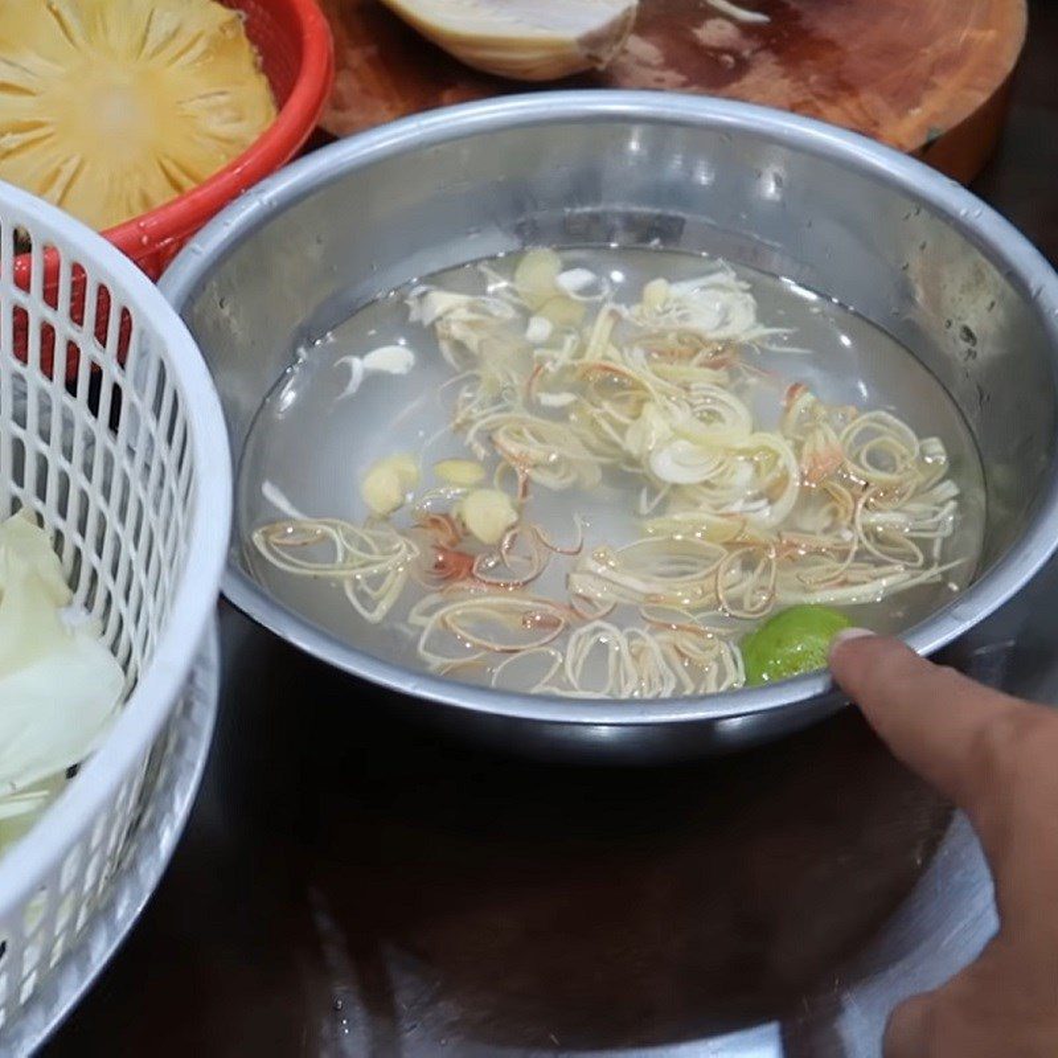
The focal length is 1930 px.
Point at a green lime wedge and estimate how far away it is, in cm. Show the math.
Pixel: (791, 643)
Edge pixels: (746, 668), (843, 614)
Apparent size = √((843 − 746)² + (668 − 614)²) = 111 px
Physical size ≈ 3.5 cm
Distance from the camera = focal length × physical size / apparent size = 1930 × 3.5 / 111 = 60.9 cm
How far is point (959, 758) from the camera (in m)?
0.487
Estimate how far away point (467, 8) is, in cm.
80.8
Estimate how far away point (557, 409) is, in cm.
73.2
